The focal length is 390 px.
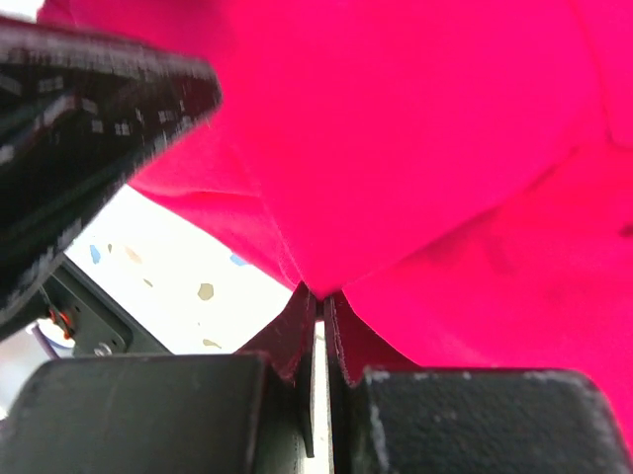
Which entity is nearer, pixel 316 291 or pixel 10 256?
pixel 10 256

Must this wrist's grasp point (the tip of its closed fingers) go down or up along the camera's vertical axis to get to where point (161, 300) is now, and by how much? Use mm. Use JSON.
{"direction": "down", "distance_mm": 22}

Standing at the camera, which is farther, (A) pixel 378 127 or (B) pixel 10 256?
(A) pixel 378 127

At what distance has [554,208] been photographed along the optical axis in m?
0.120

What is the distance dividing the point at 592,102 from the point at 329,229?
0.281ft

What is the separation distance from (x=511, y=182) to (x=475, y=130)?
20 millimetres

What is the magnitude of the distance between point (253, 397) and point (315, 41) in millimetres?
113

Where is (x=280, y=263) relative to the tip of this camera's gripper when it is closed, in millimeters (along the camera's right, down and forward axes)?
(-19, -8, 35)

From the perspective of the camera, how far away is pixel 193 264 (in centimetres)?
23.4

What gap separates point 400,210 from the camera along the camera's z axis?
0.133 metres

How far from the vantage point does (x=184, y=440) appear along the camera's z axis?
1.17 inches

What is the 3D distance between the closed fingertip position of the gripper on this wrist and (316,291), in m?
0.022

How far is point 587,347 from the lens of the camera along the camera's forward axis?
14.1 centimetres

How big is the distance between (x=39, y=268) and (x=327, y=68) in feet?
0.311

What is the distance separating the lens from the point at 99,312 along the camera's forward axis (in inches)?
12.01

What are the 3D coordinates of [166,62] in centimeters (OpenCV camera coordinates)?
(-3.4, -3.9, 8.4)

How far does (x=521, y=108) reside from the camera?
0.107 metres

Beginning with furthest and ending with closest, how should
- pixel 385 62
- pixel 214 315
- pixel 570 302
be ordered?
pixel 214 315 → pixel 570 302 → pixel 385 62

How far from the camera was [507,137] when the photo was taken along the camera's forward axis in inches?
4.43

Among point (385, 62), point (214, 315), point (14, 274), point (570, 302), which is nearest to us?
point (14, 274)

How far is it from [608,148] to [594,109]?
0.042ft

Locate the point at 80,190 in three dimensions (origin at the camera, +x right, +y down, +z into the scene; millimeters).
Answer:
(-56, -12, 88)

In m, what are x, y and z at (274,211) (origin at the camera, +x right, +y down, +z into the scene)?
(-0.019, -0.012, 0.148)

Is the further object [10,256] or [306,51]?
[306,51]

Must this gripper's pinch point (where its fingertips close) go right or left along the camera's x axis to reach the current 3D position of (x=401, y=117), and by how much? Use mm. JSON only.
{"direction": "right", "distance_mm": 25}

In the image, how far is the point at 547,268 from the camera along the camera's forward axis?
0.431ft
